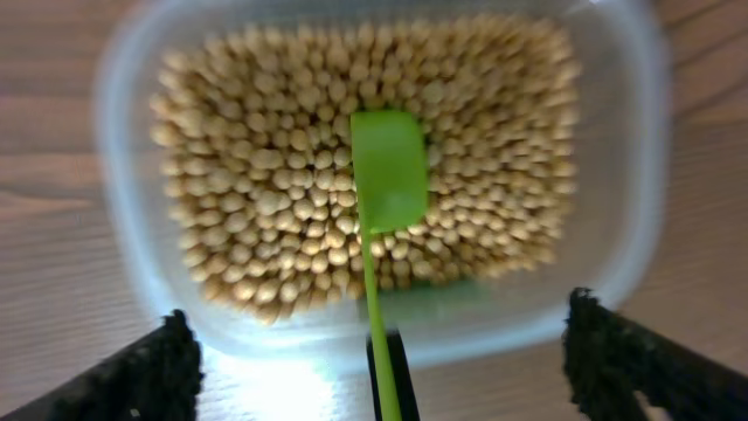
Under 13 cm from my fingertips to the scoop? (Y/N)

Y

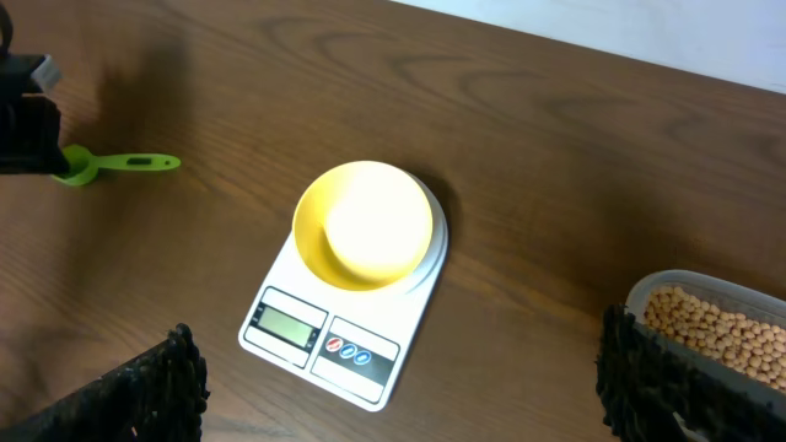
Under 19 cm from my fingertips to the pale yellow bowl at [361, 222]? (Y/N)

N

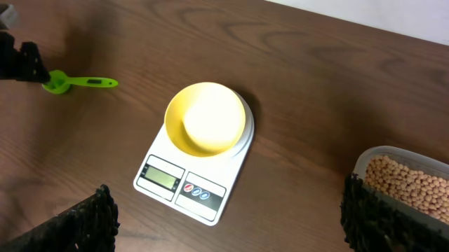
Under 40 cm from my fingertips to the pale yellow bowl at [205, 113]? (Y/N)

Y

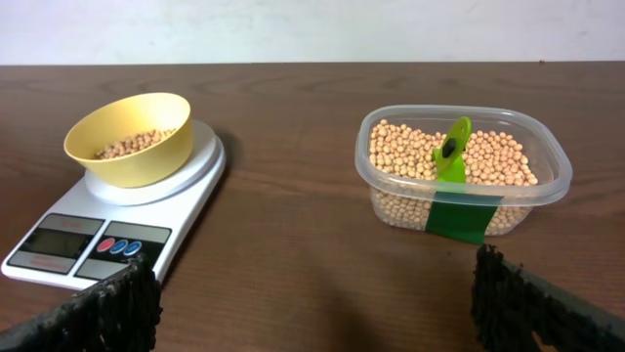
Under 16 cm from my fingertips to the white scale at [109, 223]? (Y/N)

N

